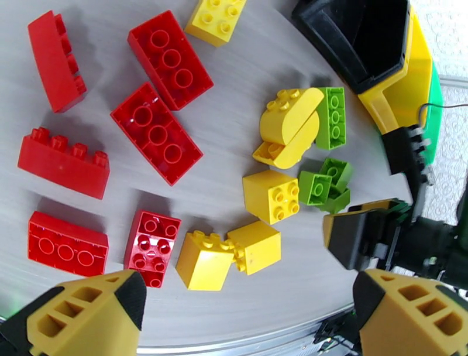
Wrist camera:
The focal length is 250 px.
<question>If someone looks at this photo as it is, which side, left or right, should they search for the black bin at (360, 36)?
A) left
B) right</question>
<answer>B</answer>
<question>With columns numbered from the right edge, is the column shift that would bring the black bin at (360, 36) to the centre negative or positive?
A) positive
B) negative</question>
<answer>A</answer>
<question>Scanning the photo from its right edge to its left, does the centre come after or before the yellow bin at (393, 102)?
A) before
B) after</question>
<answer>B</answer>
<question>If you push the yellow bin at (393, 102) toward the centre of the photo, on which side of it are you, left or right?
A) left
B) right</question>
<answer>B</answer>
